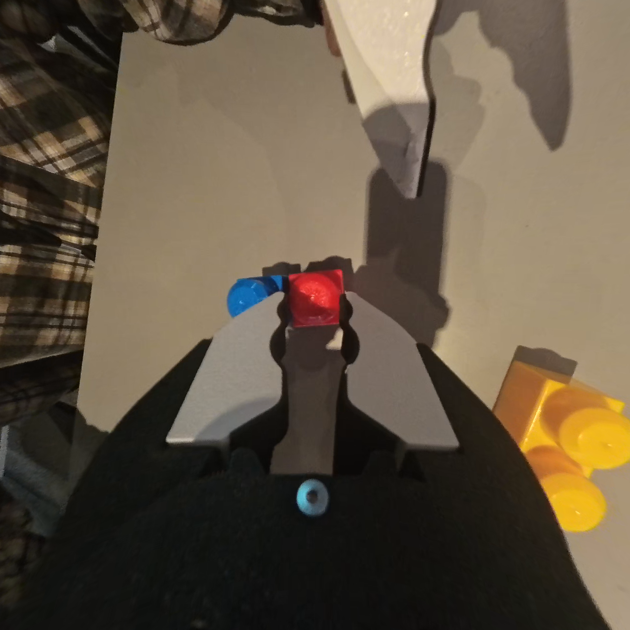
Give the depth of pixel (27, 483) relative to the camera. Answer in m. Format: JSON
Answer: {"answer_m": 0.370}
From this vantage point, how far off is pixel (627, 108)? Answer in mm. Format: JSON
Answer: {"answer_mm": 139}
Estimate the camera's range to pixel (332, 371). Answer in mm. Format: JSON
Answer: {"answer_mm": 197}
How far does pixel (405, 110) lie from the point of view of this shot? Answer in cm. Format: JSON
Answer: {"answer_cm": 7.1}
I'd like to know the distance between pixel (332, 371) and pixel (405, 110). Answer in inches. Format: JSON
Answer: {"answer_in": 6.3}
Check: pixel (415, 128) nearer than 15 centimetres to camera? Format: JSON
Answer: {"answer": true}
